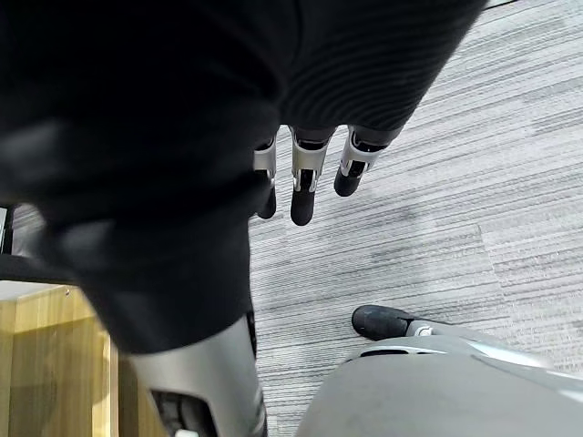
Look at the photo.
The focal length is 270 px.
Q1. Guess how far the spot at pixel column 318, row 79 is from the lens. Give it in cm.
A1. 6.7 centimetres.

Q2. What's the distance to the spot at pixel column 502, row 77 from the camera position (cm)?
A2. 52.0 centimetres.

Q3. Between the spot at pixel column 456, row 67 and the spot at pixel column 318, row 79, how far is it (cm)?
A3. 66.6 centimetres.

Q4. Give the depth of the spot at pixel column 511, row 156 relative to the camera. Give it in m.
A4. 0.488 metres.

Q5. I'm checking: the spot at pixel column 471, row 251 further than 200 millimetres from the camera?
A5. Yes.

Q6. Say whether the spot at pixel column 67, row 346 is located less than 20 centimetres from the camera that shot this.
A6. No.

